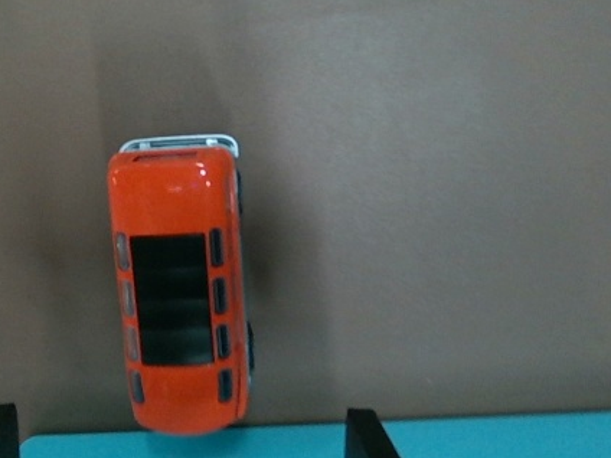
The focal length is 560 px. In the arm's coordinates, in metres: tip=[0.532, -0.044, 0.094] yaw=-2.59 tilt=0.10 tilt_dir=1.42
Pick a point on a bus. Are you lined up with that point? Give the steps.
Bus: pixel (177, 303)
Spot straight below the gripper: (199, 365)
Offset right in the image: about -0.007 m
Offset up in the image: about 0.024 m
Image right, in the arm's axes = (cos(yaw), sin(yaw)) = (cos(-2.59), sin(-2.59)) = (-0.852, -0.524)
Image up, in the arm's axes = (-sin(yaw), cos(yaw)) = (0.524, -0.852)
Move = offset right * image right + offset up * image up = -0.007 * (-0.852, -0.524) + 0.024 * (0.524, -0.852) = (0.019, -0.017) m
New position = tip + move = (0.532, -0.044) + (0.019, -0.017) = (0.551, -0.061) m
Length of the move = sqrt(0.019^2 + (-0.017)^2) = 0.025 m
Lined up (within 0.02 m)? 0.025 >= 0.02, so no
